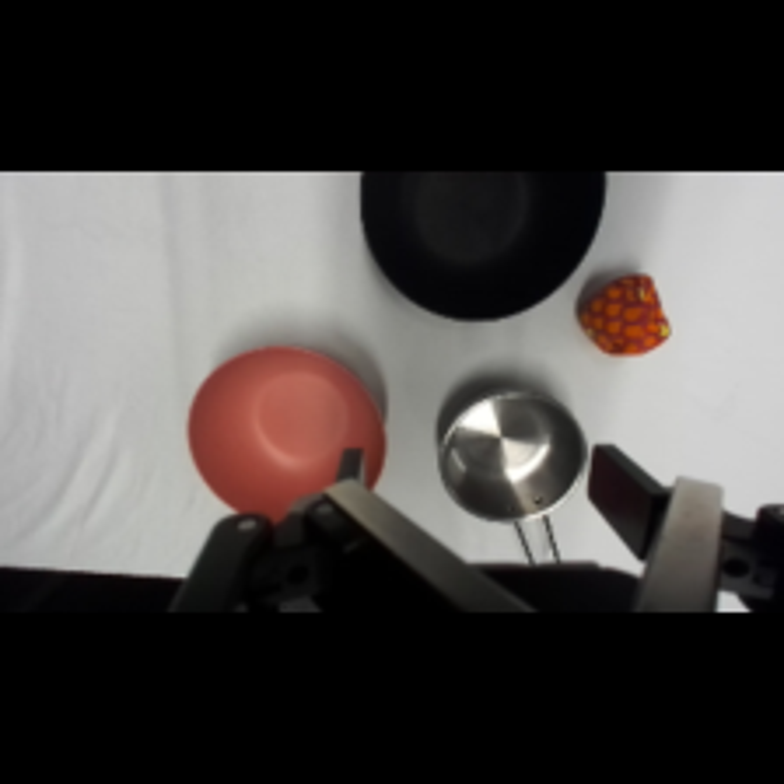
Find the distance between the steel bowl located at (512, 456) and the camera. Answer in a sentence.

Relative to the camera, the steel bowl located at (512, 456) sits at a depth of 429mm.

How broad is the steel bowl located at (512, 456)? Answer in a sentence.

In reality, the steel bowl located at (512, 456) is 128mm wide.

